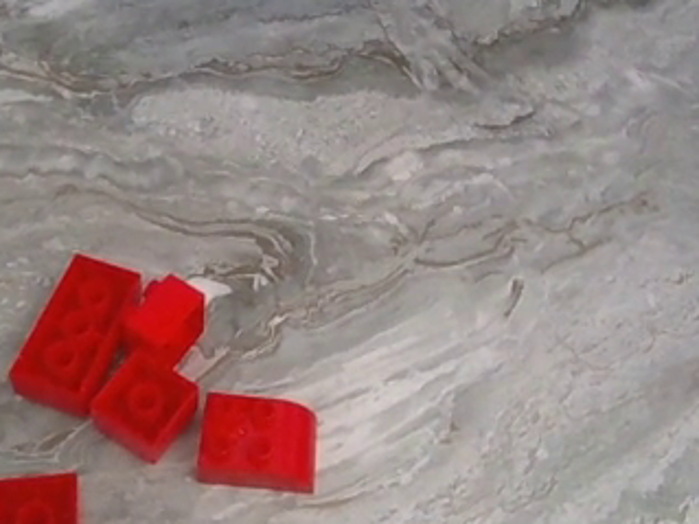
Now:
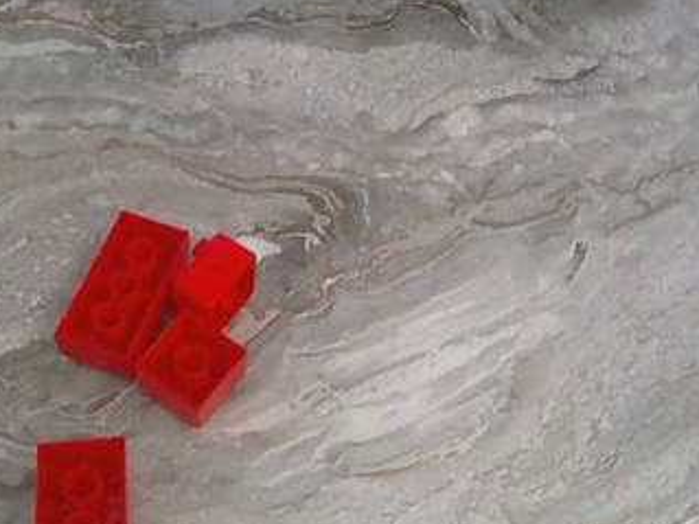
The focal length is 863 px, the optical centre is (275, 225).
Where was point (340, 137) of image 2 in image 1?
[288, 181]
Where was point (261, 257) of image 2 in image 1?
[211, 298]
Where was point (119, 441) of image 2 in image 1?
[71, 477]
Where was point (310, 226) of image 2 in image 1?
[258, 268]
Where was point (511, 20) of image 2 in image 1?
[451, 70]
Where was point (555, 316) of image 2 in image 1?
[493, 351]
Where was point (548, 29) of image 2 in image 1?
[486, 78]
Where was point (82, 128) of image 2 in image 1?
[38, 175]
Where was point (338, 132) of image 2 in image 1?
[286, 177]
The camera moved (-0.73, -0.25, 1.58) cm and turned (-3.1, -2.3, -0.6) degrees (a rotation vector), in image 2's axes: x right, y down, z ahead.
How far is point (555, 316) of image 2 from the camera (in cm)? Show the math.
Match in image 1: (493, 351)
Lens distortion: small
Corrected for the turn = (493, 351) rotated by (3.1, 2.3, 0.6) degrees = (528, 307)
Disparity in x = 528 - 555 = -27 px
Pixels from centre = 528 - 275 = 253 px
Depth = (focal length * move right - pixels from centre * move ahead) / disparity = (863 * (-0.73) - 253 * 1.58) / (-27) = (-629.99 - 399.74) / (-27) = -1029.73 / (-27) = 38.1 cm
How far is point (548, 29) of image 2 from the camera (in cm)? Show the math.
Match in image 1: (486, 78)
Lens distortion: small
Corrected for the turn = (486, 78) rotated by (3.1, 2.3, 0.6) degrees = (527, 30)
Disparity in x = 527 - 548 = -21 px
Pixels from centre = 527 - 275 = 252 px
Depth = (focal length * move right - pixels from centre * move ahead) / disparity = (863 * (-0.73) - 252 * 1.58) / (-21) = (-629.99 - 398.16) / (-21) = -1028.15 / (-21) = 49.0 cm
